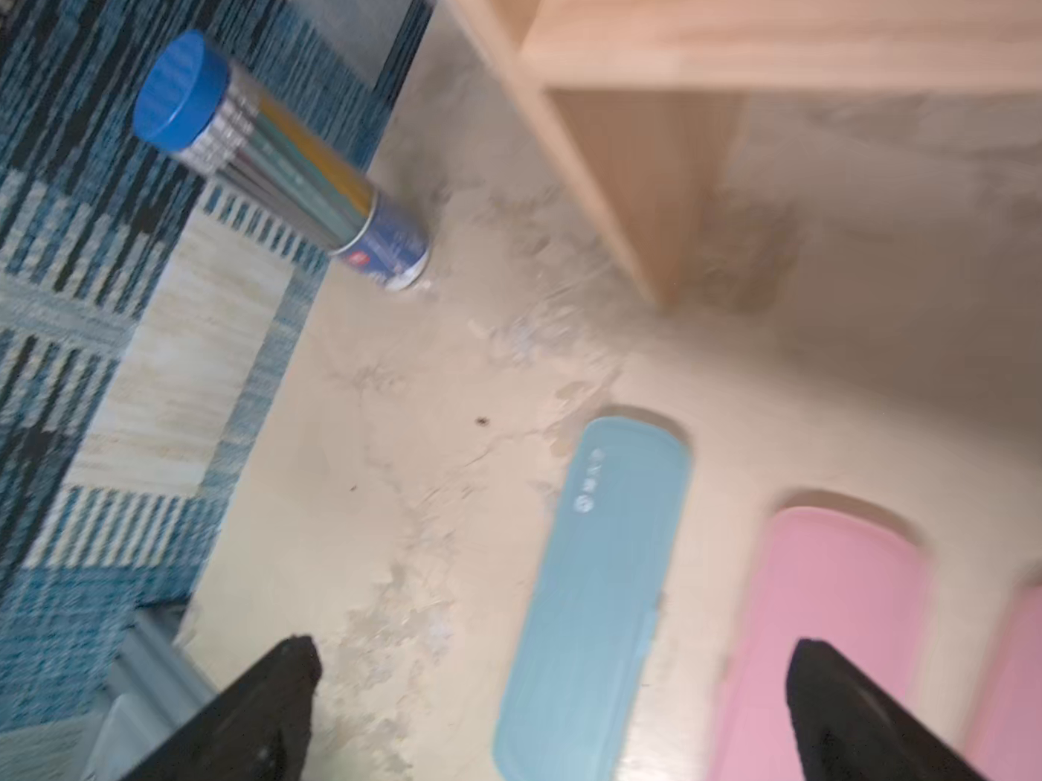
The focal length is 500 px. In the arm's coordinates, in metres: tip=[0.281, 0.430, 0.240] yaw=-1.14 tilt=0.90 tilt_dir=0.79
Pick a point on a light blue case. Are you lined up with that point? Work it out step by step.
Light blue case: pixel (582, 650)
Going straight down, the gripper lands at: (712, 619)
Gap right in the image ≈ -0.082 m
Gap up in the image ≈ -0.020 m
Image right, in the arm's axes = (cos(yaw), sin(yaw)) = (cos(-1.14), sin(-1.14)) = (0.418, -0.909)
Image up, in the arm's axes = (-sin(yaw), cos(yaw)) = (0.909, 0.418)
Move = gap right · image right + gap up · image up = -0.082 · (0.418, -0.909) + (-0.020) · (0.909, 0.418) = (-0.052, 0.066) m
Goal = tip + move = (0.281, 0.430) + (-0.052, 0.066) = (0.229, 0.496) m
Length of the move = √((-0.052)² + 0.066²) = 0.084 m
Lined up (within 0.02 m)? 0.084 ≥ 0.02, so no
